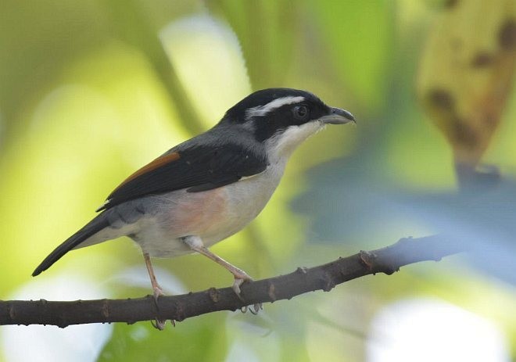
[INFO] the bird span across (m): 0.064
[INFO] approx. length of the bird (m): 0.143
